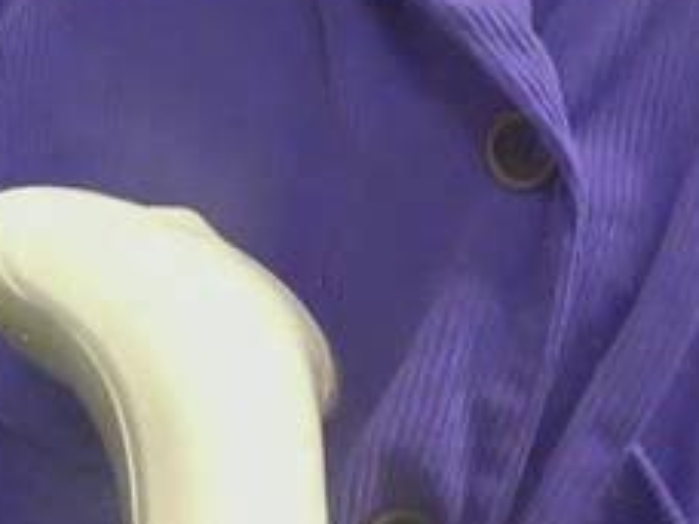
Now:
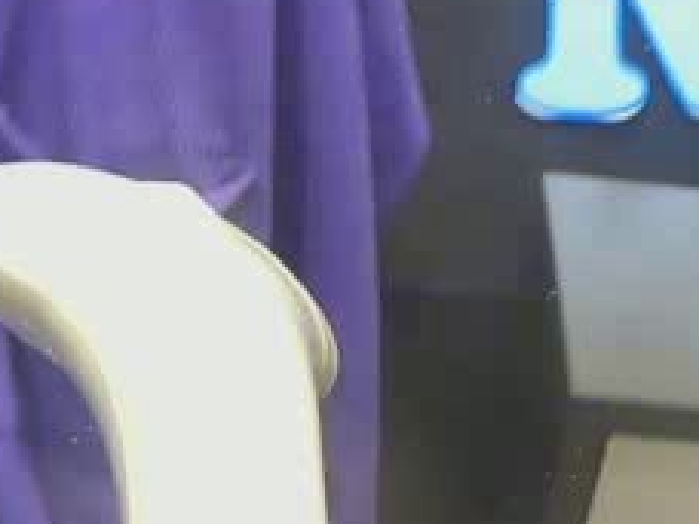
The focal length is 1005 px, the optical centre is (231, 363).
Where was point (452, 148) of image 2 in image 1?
out of view
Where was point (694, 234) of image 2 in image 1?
out of view
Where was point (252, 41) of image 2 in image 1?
out of view
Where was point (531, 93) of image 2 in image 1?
out of view
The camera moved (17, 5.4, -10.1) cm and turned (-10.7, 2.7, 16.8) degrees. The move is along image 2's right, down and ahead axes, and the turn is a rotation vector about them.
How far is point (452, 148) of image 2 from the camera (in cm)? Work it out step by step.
In image 1: out of view, so can't triangulate
Depth ≈ 82.4 cm
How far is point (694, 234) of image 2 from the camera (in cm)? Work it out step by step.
In image 1: out of view, so can't triangulate
Depth ≈ 49.4 cm
